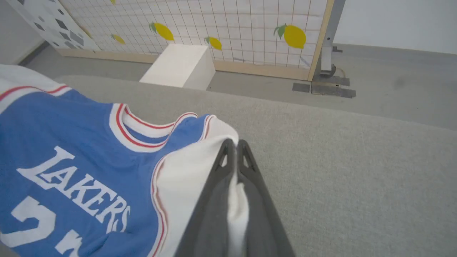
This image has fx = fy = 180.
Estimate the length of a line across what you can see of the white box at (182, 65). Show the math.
True span ≈ 28.6 cm
Edge pixels: (154, 62), (214, 69)
Apparent span = √((214 − 154)² + (69 − 62)²) = 60 px
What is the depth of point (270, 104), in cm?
33.4
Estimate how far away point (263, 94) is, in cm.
79.3
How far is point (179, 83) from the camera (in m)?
0.702
